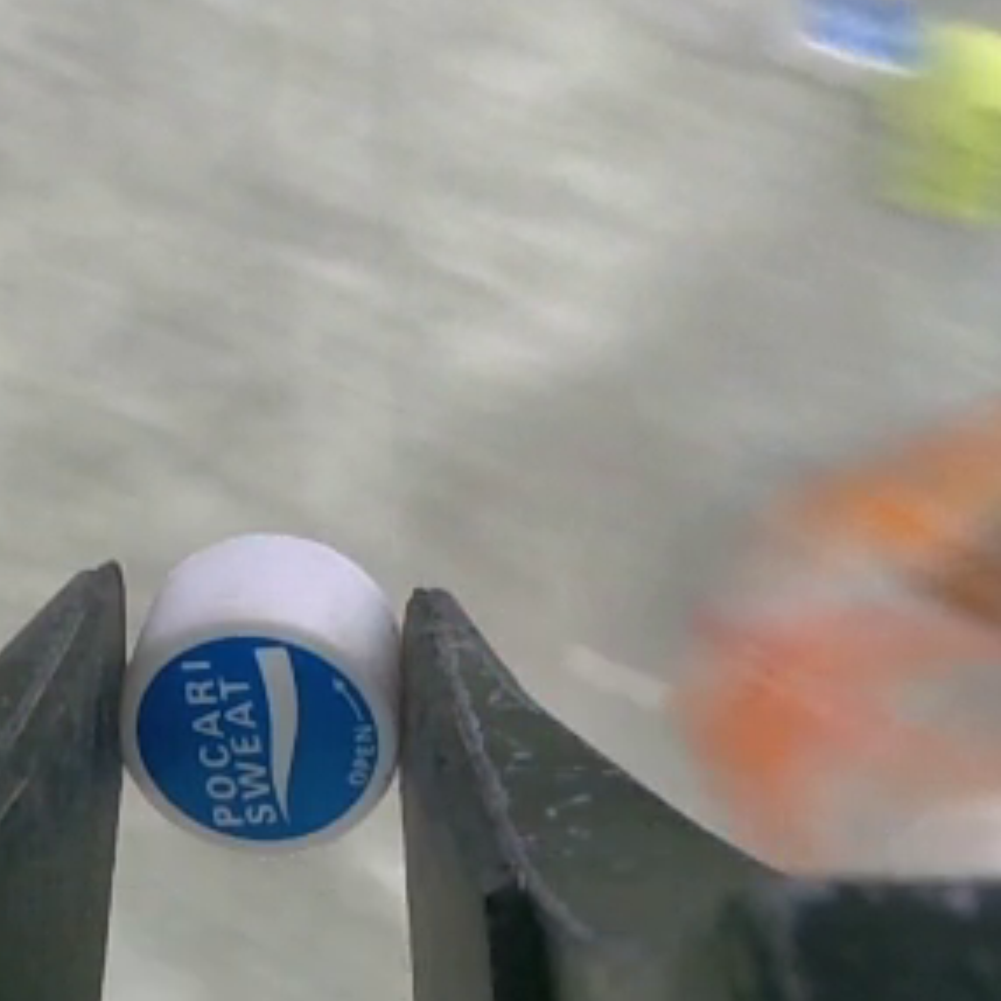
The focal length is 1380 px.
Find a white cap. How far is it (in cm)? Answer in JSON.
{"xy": [260, 677], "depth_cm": 13.6}
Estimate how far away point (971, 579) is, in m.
0.240
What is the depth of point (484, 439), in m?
0.394
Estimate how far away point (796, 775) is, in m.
0.226
